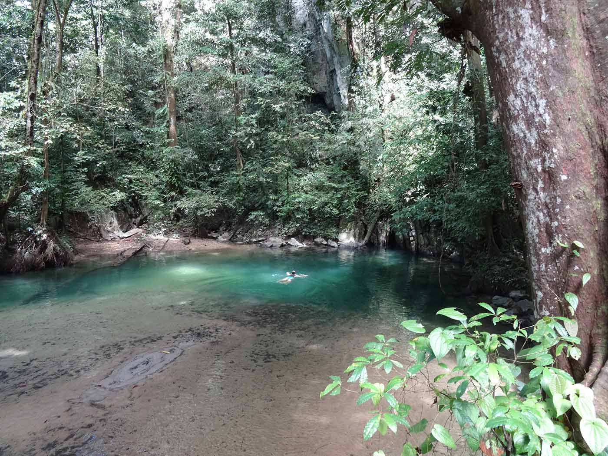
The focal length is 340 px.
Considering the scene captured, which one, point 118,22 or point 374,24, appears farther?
point 118,22

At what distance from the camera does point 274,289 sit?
8.59m

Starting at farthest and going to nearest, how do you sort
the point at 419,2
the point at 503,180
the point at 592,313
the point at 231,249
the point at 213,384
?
the point at 231,249, the point at 419,2, the point at 503,180, the point at 213,384, the point at 592,313

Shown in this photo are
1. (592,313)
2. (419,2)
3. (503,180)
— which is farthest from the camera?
(419,2)

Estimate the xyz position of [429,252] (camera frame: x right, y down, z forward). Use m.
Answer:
(4.66, 0.90, 12.50)

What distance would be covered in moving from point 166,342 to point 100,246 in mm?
10673

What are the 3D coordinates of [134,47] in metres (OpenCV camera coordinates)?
(-8.44, -9.00, 16.78)

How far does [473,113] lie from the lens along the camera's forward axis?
279 inches

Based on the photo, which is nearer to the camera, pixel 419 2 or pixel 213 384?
pixel 213 384

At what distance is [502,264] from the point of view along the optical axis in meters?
7.20

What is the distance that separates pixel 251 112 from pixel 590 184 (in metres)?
18.0

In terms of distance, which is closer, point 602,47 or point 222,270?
point 602,47

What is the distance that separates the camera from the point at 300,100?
58.9 ft

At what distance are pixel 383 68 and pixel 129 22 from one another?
1432 cm

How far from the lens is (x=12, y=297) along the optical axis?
748 cm

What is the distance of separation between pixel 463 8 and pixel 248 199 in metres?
15.6

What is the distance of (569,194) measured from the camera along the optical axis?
176 cm

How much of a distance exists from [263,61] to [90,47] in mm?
8267

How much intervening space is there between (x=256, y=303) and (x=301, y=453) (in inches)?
182

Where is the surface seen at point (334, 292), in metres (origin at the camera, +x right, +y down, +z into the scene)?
(0.76, 1.59, 8.35)

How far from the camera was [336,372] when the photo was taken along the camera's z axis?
418cm

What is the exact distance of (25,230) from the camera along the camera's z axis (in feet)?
33.1

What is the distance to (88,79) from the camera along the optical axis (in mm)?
13352
